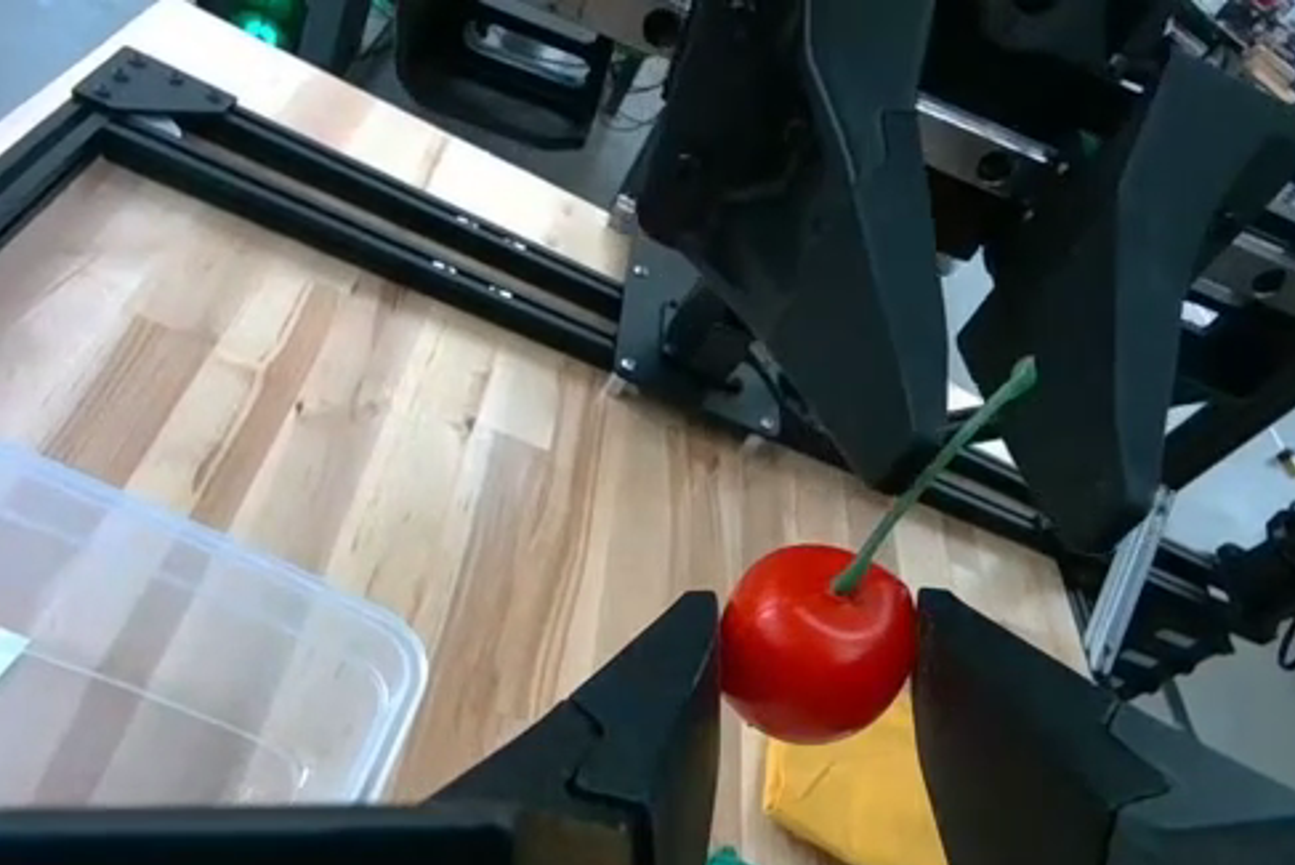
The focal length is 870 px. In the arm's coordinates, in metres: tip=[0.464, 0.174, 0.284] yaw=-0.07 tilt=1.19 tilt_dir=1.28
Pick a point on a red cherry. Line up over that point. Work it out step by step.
Red cherry: pixel (817, 648)
Spot straight below the gripper: (829, 636)
Error right in the image ≈ -0.007 m
Error up in the image ≈ -0.010 m
Image right, in the arm's axes = (cos(yaw), sin(yaw)) = (cos(-0.07), sin(-0.07)) = (0.998, -0.070)
Image up, in the arm's axes = (-sin(yaw), cos(yaw)) = (0.070, 0.998)
Move = error right × image right + error up × image up = -0.007 × (0.998, -0.070) + (-0.010) × (0.070, 0.998) = (-0.008, -0.009) m
New position = tip + move = (0.464, 0.174) + (-0.008, -0.009) = (0.456, 0.165) m
Length of the move = √((-0.008)² + (-0.009)²) = 0.012 m
Lined up before the move (within 0.02 m)? 0.012 < 0.02, so yes
